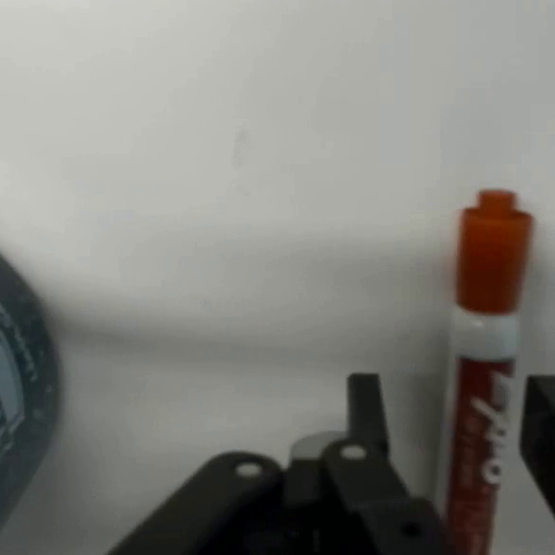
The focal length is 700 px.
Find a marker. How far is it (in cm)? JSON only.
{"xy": [493, 240], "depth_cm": 17.0}
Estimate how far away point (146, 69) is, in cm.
16.3
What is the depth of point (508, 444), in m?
0.206
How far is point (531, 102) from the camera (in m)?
0.172
